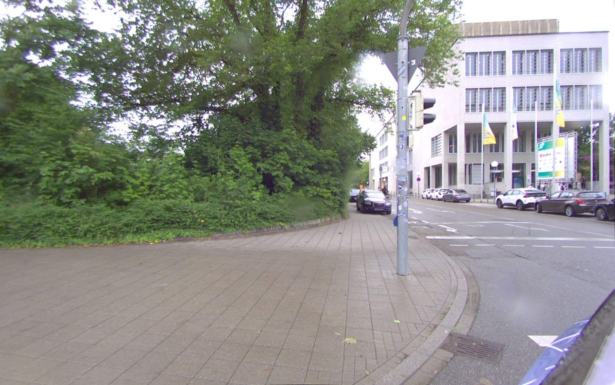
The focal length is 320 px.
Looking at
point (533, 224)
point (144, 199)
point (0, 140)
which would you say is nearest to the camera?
point (144, 199)

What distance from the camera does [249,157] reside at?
11515 mm

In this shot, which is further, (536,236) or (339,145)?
(339,145)

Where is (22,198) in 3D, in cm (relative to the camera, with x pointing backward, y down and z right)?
(-815, 24, -718)

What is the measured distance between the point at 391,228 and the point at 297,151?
462 centimetres

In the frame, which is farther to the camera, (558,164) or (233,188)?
(558,164)

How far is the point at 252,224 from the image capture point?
32.4 ft

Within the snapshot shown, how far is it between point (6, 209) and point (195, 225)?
4085 millimetres

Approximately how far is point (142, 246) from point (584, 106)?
47.9m

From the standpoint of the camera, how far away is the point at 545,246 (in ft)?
27.2

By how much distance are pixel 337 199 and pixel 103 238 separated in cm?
1097

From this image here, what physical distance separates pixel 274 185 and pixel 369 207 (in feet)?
30.7

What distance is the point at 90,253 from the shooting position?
669 centimetres

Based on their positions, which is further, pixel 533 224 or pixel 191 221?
pixel 533 224

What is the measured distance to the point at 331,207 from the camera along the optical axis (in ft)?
48.1

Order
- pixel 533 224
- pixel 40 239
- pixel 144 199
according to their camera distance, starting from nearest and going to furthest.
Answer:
pixel 40 239, pixel 144 199, pixel 533 224

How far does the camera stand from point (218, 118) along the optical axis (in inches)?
522

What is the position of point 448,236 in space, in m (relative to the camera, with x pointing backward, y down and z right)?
(-10.56, 1.52, 4.81)

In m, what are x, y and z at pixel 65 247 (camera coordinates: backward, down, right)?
(-7.27, 1.28, -5.45)

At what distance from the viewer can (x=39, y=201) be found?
26.0 feet

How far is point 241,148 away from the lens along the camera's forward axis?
12.0 meters

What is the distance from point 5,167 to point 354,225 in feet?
37.0

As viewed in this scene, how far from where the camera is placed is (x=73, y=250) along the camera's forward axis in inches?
280
